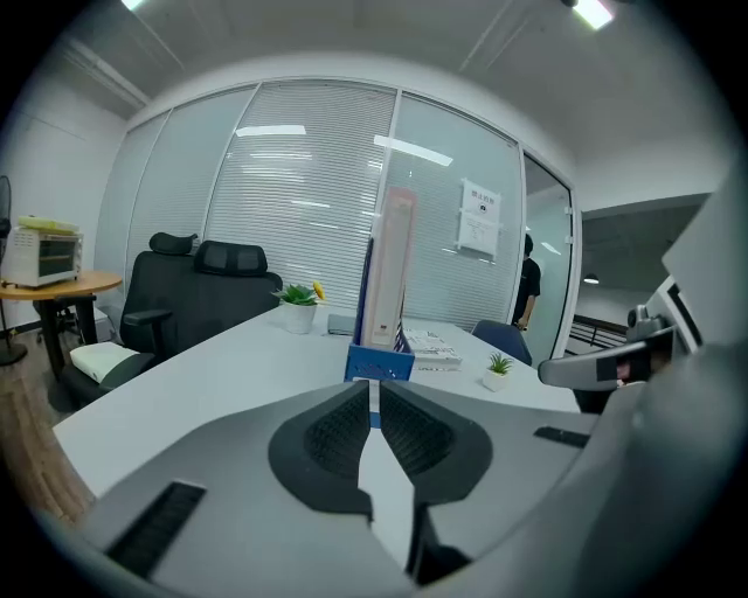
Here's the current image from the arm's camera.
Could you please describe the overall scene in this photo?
This is an office seen through a wide-angle lens, with a gripper's jaws in the foreground over a white desk. The desk holds potted plants, a blue holder with tall files, and a stack of papers or books. Behind it are black office chairs, glass partitions with blinds, and a person in dark clothes near the doorway.
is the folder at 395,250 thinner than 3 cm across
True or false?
false
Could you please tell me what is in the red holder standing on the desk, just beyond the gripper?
The holder is blue; it contains tall files.
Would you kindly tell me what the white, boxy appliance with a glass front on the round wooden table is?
A toaster oven
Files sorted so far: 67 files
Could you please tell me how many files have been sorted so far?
So far, 67 files have been sorted.
